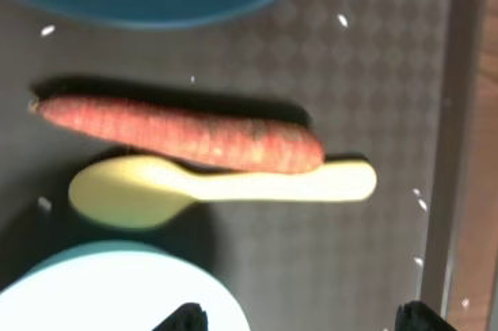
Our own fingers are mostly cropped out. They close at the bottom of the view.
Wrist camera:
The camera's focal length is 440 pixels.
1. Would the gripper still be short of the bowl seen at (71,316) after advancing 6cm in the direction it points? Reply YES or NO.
YES
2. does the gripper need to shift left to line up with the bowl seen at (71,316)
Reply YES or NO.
YES
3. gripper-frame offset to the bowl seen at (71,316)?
10.4cm to the left, 7.7cm down and 8.0cm forward
